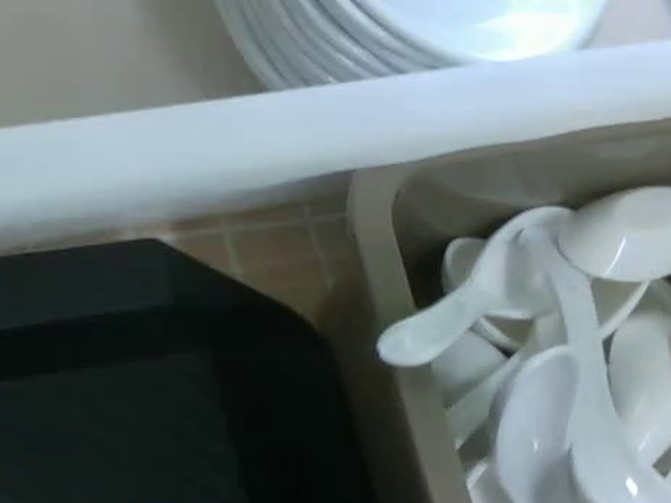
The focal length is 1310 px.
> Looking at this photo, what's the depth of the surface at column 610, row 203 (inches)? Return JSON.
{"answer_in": 20.5}
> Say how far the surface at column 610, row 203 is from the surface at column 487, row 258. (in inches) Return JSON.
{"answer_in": 2.4}
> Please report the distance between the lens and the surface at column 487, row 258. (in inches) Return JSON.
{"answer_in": 19.3}
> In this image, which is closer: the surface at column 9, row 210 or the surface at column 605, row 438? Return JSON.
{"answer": "surface at column 9, row 210"}
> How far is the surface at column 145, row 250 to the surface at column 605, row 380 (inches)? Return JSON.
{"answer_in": 6.7}
